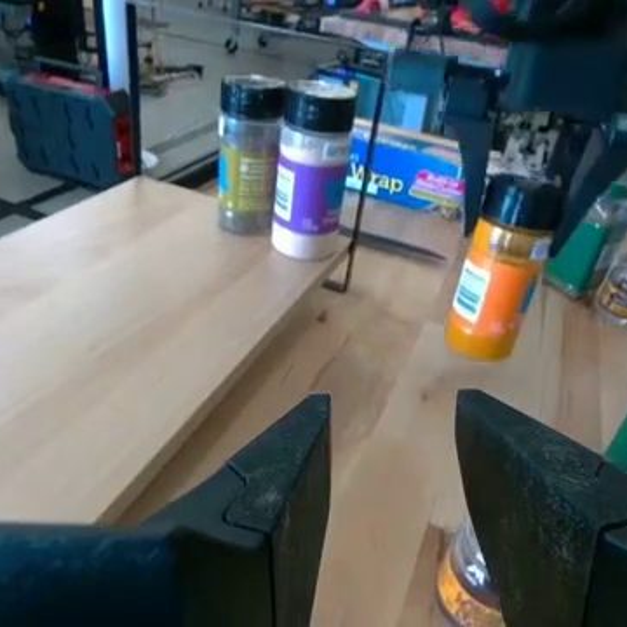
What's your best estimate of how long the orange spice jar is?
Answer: 0.114 meters.
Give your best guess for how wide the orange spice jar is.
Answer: 0.046 meters.
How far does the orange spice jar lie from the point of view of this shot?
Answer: 0.334 meters.
